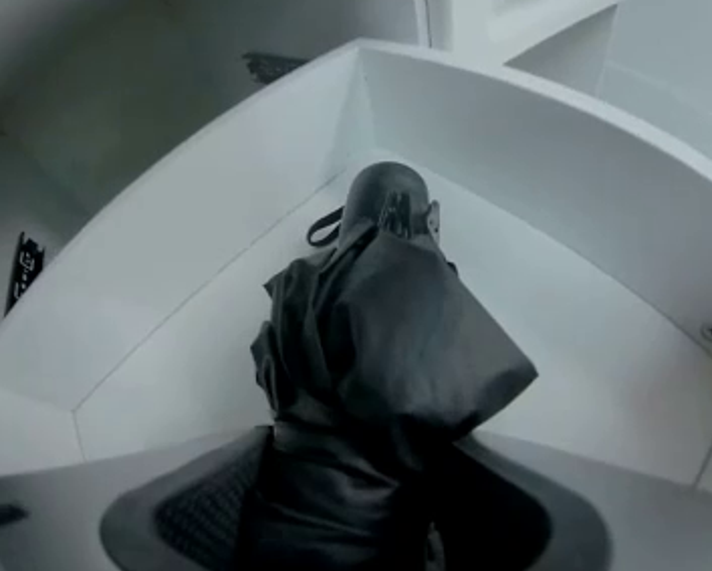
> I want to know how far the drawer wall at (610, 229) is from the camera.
117 millimeters
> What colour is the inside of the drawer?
White or pale grey.
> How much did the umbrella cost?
The photo can't tell.
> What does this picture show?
A dark folded umbrella with a rounded handle is held over or lying in an open white drawer, seen from above.
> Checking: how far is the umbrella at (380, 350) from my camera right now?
88 millimeters
